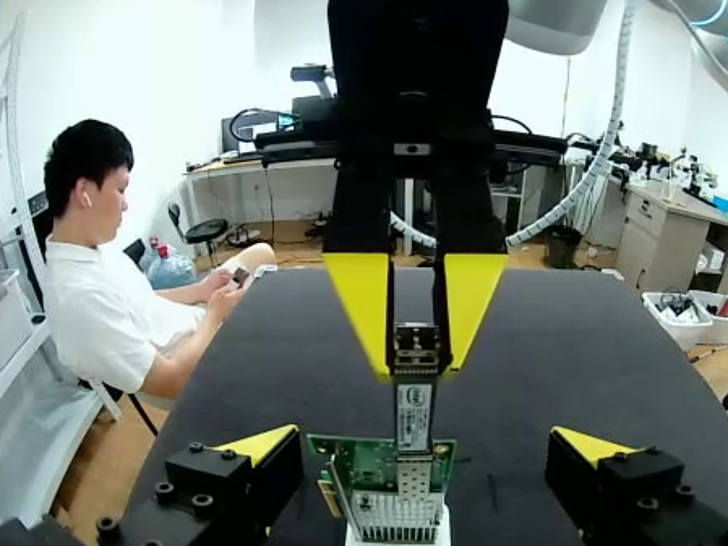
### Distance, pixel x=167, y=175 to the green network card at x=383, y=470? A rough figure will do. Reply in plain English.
A straight line from pixel x=167, y=175 to the green network card at x=383, y=470 would be 9 feet long.

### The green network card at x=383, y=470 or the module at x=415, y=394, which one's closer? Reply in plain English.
Checking the module at x=415, y=394 against the green network card at x=383, y=470, the one with less depth is the module.

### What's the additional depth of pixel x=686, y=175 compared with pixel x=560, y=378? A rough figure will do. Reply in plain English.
The front-to-back separation from pixel x=560, y=378 back to pixel x=686, y=175 is 5 feet.

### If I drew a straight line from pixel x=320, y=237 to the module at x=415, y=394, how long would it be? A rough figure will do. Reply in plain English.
The real-world distance between pixel x=320, y=237 and the module at x=415, y=394 is approximately 10 feet.

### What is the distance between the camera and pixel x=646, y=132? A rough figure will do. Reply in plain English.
The depth of pixel x=646, y=132 is 7 feet.

